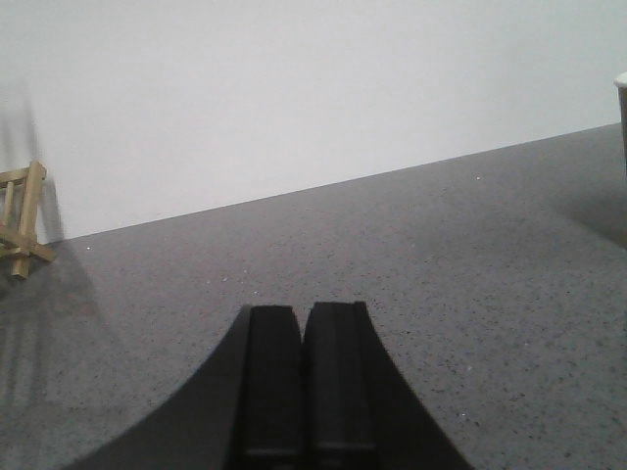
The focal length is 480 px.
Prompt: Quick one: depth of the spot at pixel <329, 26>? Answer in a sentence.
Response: From the viewpoint of this photo, the spot at pixel <329, 26> is 65.4 centimeters away.

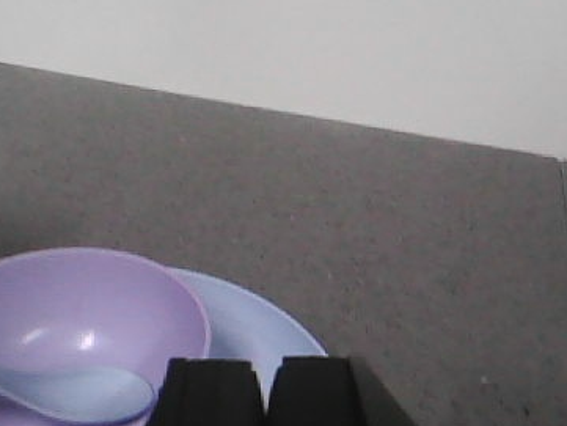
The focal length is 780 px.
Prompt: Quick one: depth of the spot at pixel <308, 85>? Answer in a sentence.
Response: From the viewpoint of this photo, the spot at pixel <308, 85> is 67.9 centimeters away.

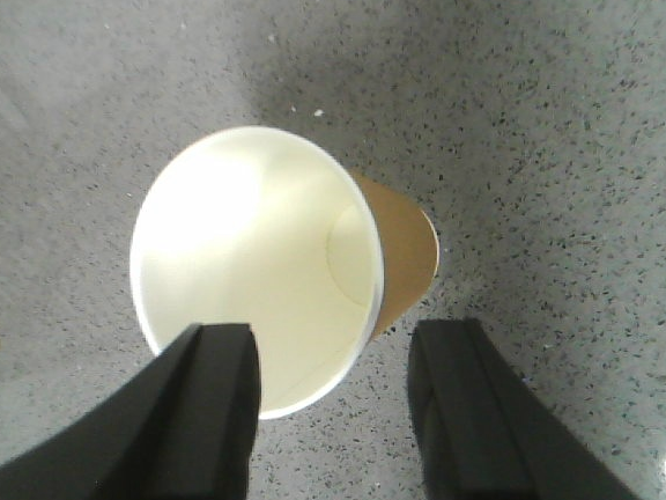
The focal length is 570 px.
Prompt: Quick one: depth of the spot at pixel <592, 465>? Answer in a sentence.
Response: From the viewpoint of this photo, the spot at pixel <592, 465> is 7.4 centimeters away.

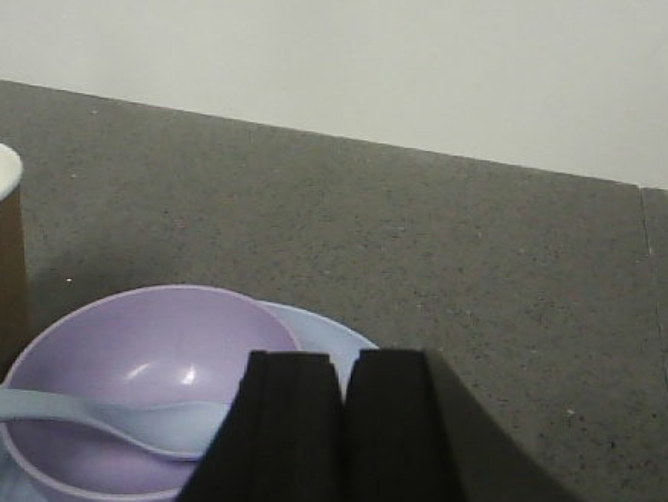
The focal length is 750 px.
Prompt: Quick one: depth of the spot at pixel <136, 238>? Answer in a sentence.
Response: From the viewpoint of this photo, the spot at pixel <136, 238> is 55.2 centimeters away.

